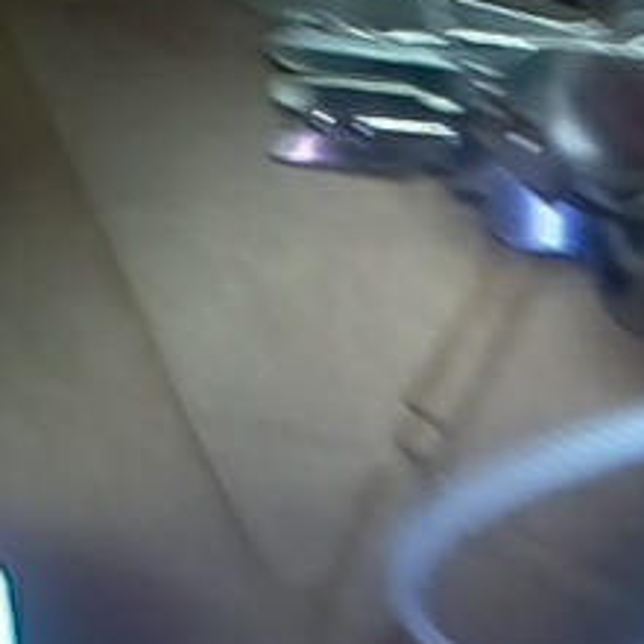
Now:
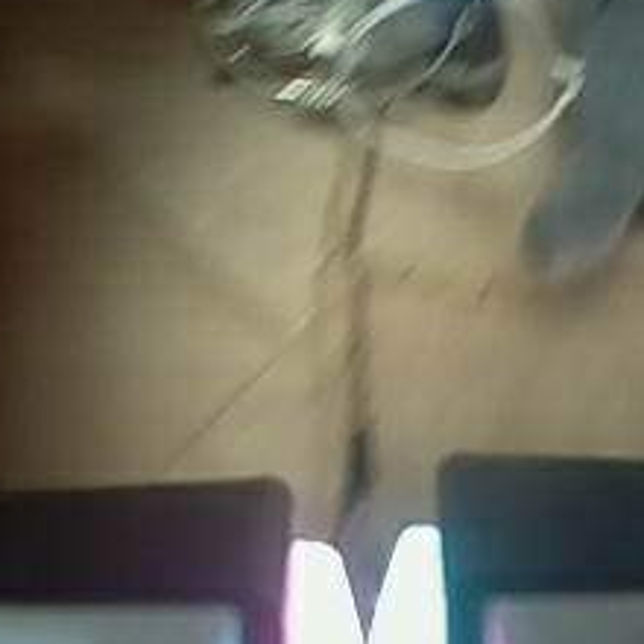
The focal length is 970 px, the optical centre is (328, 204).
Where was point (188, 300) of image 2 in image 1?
[141, 450]
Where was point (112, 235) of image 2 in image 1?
[50, 299]
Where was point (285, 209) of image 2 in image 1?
[352, 353]
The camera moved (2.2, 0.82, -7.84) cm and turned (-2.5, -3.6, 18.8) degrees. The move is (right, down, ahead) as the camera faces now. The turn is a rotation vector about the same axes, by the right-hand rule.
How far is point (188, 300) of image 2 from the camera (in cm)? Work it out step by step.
Match in image 1: (141, 450)
Lens distortion: small
Corrected for the turn = (141, 450) rotated by (2.5, 3.6, -18.8) degrees = (285, 441)
Shift in y = 441 − 300 = 141 px
Pixels from centre = 441 − 204 = 237 px
Depth = (focal length × move down − pixels from centre × move ahead) ÷ shift = (970 × 0.82 − 237 × (-7.84)) ÷ 141 = (795.4 − (-1858.08)) ÷ 141 = 2653.48 ÷ 141 = 18.8 cm
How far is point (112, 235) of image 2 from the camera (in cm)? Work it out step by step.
Match in image 1: (50, 299)
Lens distortion: small
Corrected for the turn = (50, 299) rotated by (2.5, 3.6, -18.8) degrees = (153, 329)
Shift in y = 329 − 235 = 94 px
Pixels from centre = 329 − 204 = 125 px
Depth = (focal length × move down − pixels from centre × move ahead) ÷ shift = (970 × 0.82 − 125 × (-7.84)) ÷ 94 = (795.4 − (-980)) ÷ 94 = 1775.4 ÷ 94 = 18.9 cm
